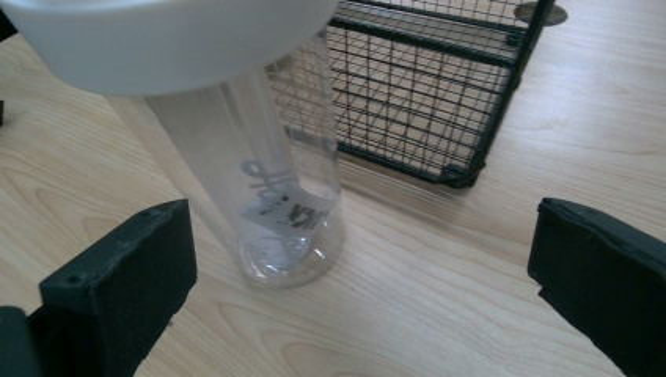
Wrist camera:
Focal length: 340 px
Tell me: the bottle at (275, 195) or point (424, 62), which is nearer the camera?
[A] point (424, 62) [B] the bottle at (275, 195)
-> B
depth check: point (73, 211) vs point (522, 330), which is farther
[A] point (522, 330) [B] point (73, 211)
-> B
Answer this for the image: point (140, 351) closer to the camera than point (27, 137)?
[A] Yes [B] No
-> A
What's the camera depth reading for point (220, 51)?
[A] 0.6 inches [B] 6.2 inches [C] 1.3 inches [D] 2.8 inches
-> D
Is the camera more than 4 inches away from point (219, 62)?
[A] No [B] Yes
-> A
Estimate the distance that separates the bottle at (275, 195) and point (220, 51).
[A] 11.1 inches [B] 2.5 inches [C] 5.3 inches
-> B
